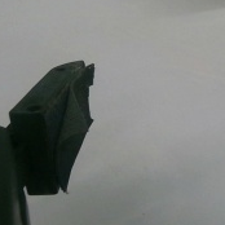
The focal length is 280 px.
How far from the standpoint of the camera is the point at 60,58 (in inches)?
8.29

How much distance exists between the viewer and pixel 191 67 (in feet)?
0.69

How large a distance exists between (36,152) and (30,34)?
168 mm

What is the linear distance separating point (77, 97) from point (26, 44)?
137 millimetres

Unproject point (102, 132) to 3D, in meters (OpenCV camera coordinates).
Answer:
(-0.005, 0.012, 0.168)

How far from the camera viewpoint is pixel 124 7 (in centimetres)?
26.3

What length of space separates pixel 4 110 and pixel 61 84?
0.10m

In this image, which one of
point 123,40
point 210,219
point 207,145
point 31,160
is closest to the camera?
point 31,160

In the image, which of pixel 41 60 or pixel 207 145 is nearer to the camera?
pixel 207 145

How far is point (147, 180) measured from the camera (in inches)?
5.86

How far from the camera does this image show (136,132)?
0.17 metres

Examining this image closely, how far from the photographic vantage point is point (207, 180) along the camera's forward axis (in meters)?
0.15

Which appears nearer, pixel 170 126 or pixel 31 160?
pixel 31 160

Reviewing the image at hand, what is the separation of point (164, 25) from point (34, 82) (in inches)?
4.91

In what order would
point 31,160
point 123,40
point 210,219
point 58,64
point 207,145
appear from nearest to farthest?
point 31,160, point 210,219, point 207,145, point 58,64, point 123,40

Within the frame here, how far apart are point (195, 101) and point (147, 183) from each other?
7.0 centimetres

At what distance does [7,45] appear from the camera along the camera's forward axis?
218 mm

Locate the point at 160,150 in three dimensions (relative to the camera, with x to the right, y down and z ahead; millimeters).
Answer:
(28, 22, 161)

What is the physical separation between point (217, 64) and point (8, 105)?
15.3cm

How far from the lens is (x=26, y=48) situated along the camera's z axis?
0.22 m

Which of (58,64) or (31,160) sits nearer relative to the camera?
(31,160)

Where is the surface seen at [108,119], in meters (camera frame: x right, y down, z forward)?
(-0.002, 0.004, 0.175)

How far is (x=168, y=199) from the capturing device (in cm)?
14.2
